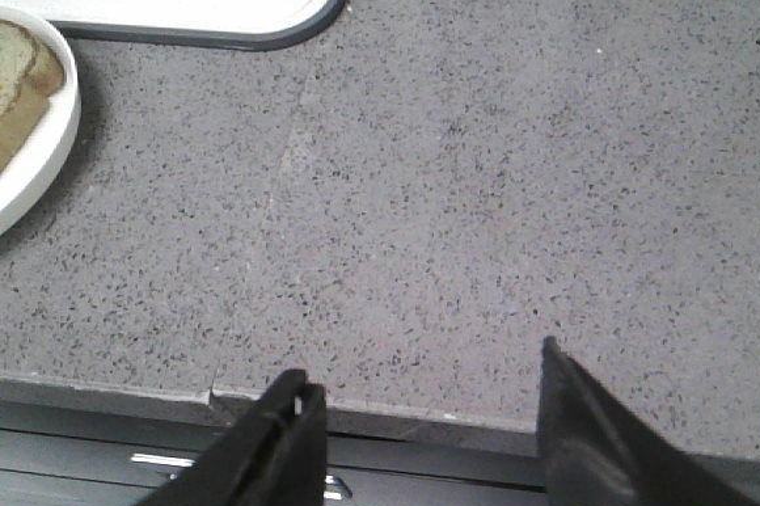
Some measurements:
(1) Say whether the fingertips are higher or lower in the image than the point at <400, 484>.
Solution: higher
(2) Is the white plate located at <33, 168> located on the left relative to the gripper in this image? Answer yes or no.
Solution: yes
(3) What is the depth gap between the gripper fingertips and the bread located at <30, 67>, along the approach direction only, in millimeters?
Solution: around 243 mm
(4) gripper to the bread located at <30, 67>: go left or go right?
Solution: left
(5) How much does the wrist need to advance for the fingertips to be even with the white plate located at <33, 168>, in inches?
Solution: around 8.1 in
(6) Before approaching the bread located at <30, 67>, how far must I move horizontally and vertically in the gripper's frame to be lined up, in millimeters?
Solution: left 202 mm, up 34 mm
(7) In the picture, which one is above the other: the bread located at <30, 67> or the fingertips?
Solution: the bread located at <30, 67>
